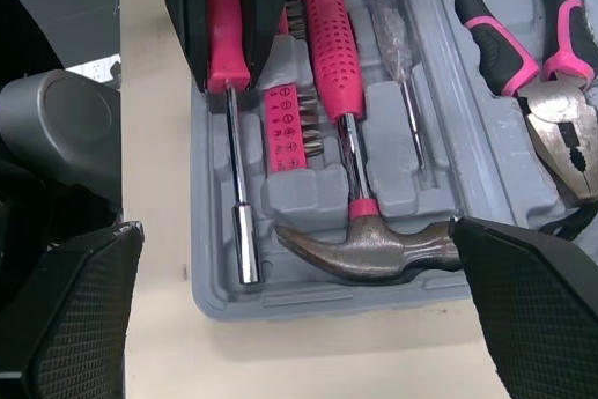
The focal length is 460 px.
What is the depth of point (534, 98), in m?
0.192
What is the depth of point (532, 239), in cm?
7.6
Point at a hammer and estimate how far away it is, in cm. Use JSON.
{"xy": [375, 256], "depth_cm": 17.9}
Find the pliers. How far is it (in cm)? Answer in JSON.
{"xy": [563, 125], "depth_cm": 18.5}
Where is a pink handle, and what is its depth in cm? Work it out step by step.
Position in the image: (337, 68)
Endpoints: (311, 43), (353, 36)
Size in pixels = √((353 − 311)² + (43 − 36)²) = 43 px
Actual size ≈ 2.1 cm
Distance from the camera = focal length × actual size / size in pixels = 460 × 2.1 / 43 = 22.5 cm
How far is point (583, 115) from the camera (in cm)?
18.4
